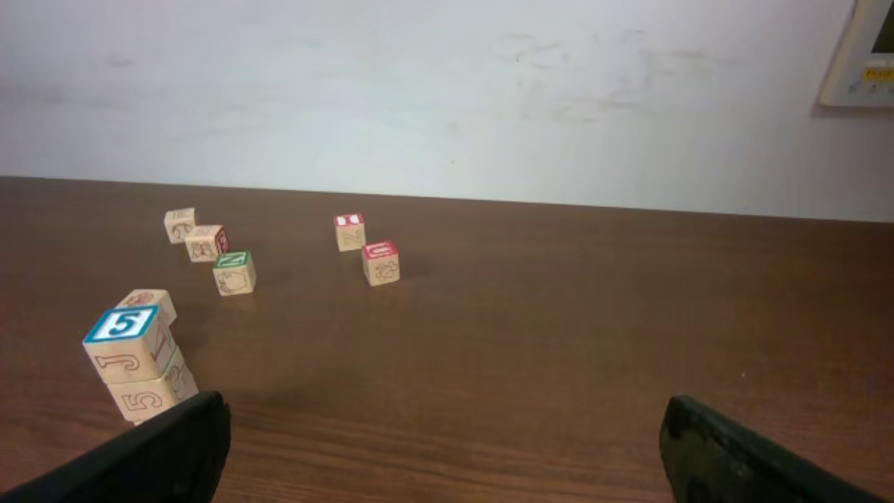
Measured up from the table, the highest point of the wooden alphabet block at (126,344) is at 9.1 cm.
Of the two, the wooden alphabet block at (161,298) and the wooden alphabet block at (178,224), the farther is the wooden alphabet block at (178,224).
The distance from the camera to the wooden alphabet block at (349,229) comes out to 49.9 cm.
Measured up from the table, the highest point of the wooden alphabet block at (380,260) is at 3.2 cm.
